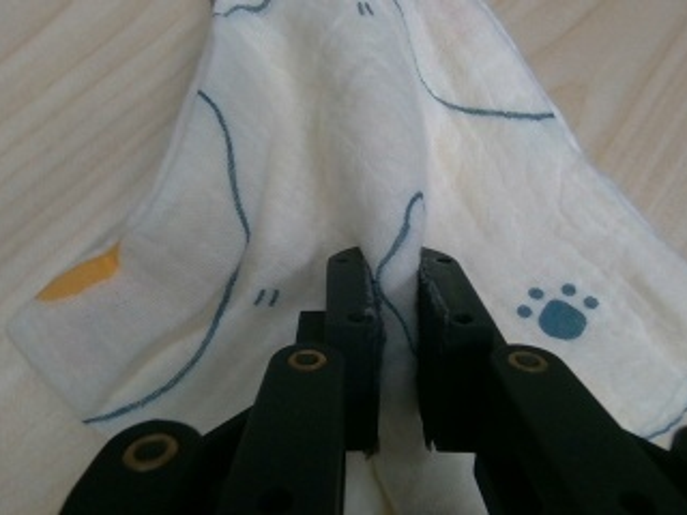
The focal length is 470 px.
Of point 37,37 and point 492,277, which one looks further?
point 37,37

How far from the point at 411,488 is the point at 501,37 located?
93 millimetres

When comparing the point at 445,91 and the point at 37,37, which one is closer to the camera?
the point at 445,91

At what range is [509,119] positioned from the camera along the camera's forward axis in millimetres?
97

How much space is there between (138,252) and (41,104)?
65 mm

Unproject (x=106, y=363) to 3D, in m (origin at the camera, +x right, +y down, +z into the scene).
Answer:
(-0.042, 0.019, 0.083)

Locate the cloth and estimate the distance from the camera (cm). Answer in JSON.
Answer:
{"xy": [344, 138], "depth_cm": 8.5}

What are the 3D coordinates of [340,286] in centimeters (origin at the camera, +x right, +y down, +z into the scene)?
(-0.1, 0.5, 7.8)

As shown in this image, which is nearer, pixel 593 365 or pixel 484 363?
pixel 484 363

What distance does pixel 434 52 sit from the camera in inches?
3.86

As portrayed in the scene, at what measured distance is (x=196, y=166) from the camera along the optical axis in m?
0.087

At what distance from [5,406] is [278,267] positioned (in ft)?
0.245

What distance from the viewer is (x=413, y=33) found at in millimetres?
99

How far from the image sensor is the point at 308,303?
0.086 metres

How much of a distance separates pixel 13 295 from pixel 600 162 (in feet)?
0.515

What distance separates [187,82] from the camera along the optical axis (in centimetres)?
12.3

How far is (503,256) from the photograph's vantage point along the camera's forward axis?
3.67 inches

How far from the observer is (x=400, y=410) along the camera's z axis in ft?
0.268
